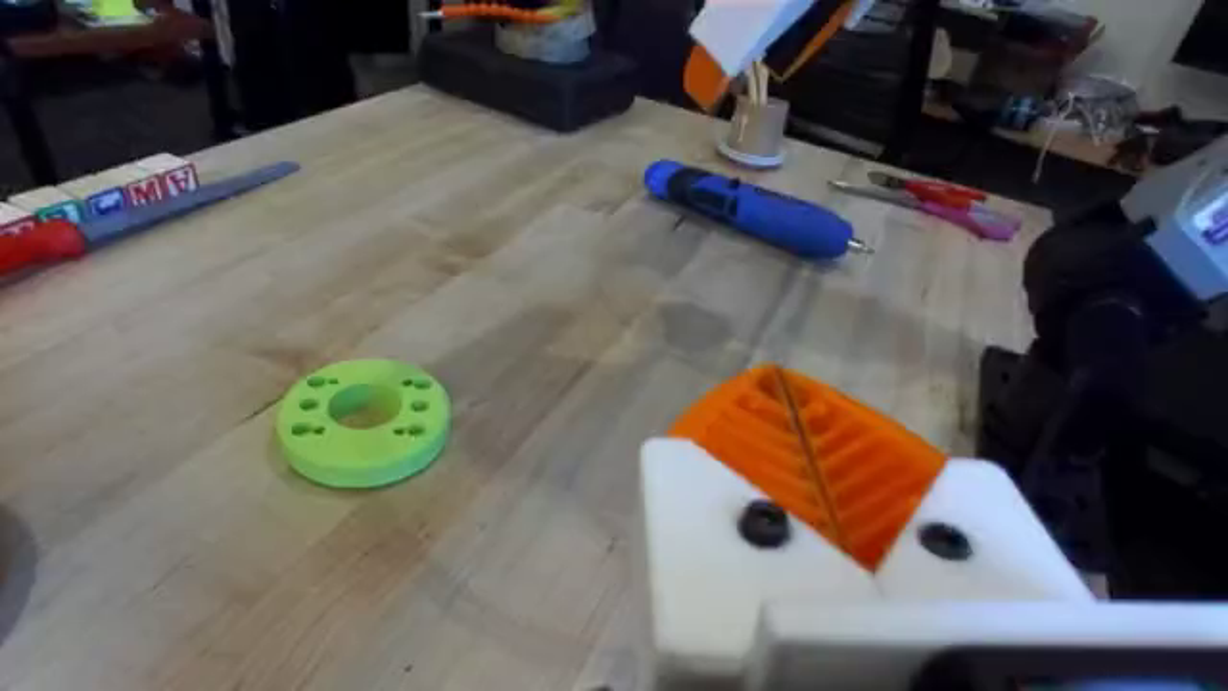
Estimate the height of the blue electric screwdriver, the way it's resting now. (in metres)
0.038 m

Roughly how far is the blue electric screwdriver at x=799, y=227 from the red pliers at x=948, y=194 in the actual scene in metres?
0.295 m

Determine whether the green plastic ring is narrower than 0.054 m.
No

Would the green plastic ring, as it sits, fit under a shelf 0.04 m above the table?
Yes

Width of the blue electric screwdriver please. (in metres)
0.042 m

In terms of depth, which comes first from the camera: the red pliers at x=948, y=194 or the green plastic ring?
The green plastic ring

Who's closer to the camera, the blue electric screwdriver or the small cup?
The blue electric screwdriver

